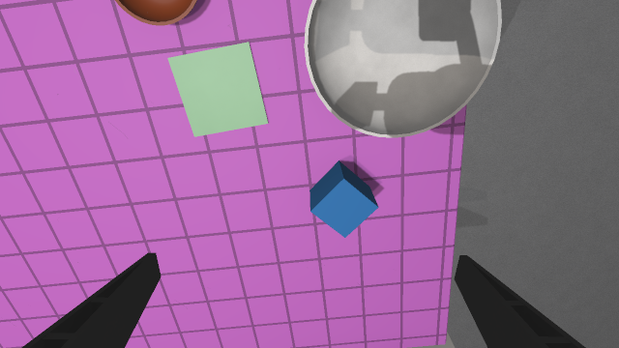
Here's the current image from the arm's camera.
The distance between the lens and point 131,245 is 16.3 inches.
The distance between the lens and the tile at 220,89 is 13.2 inches.
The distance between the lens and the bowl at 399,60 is 12.8 inches.
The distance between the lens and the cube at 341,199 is 13.1 inches.
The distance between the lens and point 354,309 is 18.3 inches.
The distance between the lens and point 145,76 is 13.0 inches.
